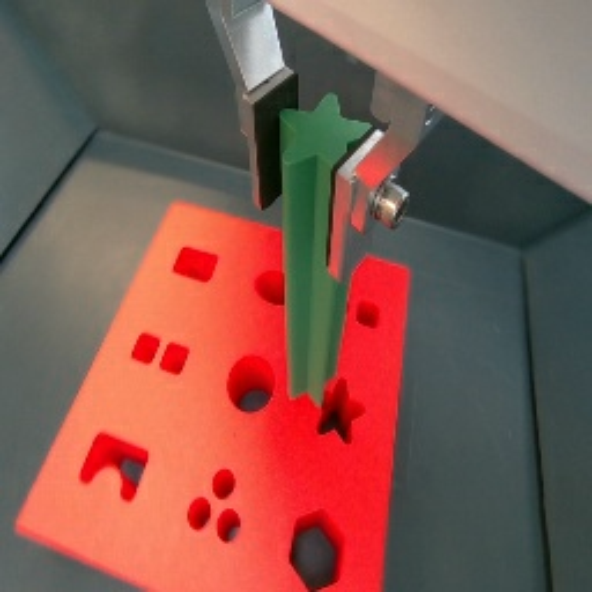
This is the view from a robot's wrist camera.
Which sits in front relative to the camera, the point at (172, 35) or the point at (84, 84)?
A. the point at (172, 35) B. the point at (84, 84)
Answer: A
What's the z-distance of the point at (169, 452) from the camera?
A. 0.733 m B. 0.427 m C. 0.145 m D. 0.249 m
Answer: D
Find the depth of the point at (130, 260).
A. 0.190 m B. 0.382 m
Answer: B
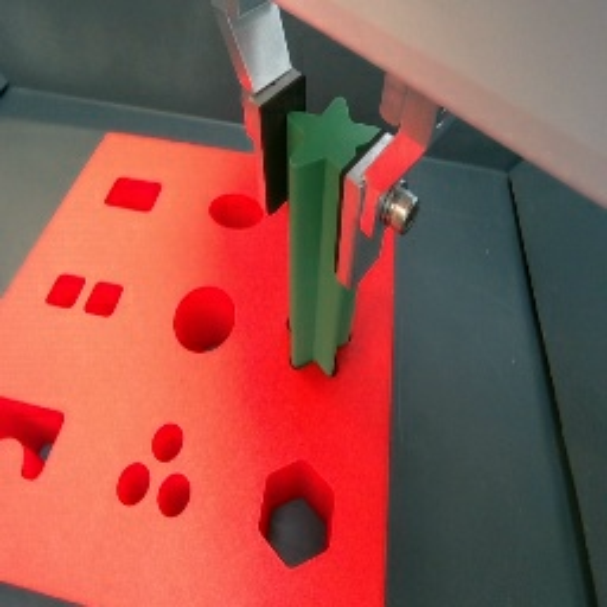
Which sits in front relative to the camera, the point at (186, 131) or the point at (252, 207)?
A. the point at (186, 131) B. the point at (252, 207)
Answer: B
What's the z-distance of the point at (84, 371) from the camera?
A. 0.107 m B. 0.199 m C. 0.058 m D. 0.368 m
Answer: B
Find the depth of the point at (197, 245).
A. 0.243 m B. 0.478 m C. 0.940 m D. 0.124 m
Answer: A
